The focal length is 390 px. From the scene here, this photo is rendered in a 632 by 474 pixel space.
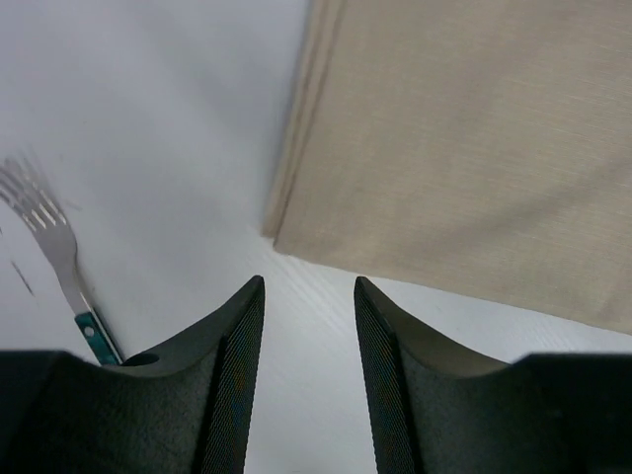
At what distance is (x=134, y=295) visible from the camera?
251mm

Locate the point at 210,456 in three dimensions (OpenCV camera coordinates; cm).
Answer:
(-2.1, 4.2, 7.5)

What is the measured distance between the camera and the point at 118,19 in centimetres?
20.2

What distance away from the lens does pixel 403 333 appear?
0.303 ft

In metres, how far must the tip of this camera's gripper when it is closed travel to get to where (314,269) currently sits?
0.092

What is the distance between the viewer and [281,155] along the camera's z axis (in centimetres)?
22.0

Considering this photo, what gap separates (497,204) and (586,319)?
100mm

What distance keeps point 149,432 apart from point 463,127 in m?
0.208

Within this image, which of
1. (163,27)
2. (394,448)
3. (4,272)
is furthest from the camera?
(4,272)

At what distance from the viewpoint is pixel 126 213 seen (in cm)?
23.5

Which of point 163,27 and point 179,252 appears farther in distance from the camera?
point 179,252

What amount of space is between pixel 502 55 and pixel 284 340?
0.209m

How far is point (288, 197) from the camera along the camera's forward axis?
0.746ft

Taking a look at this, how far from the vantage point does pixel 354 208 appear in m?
0.228

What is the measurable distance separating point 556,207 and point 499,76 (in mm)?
82

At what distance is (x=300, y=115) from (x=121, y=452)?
192 millimetres

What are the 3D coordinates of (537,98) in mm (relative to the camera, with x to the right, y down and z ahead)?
(118, -75, 205)

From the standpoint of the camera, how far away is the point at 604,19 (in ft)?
0.630

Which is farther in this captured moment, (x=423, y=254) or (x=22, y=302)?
(x=22, y=302)

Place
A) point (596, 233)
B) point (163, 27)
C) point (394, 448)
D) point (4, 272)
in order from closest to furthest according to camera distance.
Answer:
point (394, 448) → point (163, 27) → point (596, 233) → point (4, 272)

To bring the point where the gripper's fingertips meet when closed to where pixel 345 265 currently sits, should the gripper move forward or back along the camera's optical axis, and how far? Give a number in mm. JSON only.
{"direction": "forward", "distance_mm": 90}

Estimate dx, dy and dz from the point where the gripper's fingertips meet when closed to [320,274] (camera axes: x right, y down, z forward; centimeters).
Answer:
(0.5, 0.3, 9.3)

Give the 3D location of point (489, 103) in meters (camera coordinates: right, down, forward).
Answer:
(0.093, -0.073, 0.207)

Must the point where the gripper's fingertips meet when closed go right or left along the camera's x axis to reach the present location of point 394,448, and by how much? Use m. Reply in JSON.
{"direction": "right", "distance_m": 0.019}

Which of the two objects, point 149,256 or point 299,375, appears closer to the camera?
point 149,256

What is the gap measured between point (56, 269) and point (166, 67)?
145 mm

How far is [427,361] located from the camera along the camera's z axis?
73 millimetres
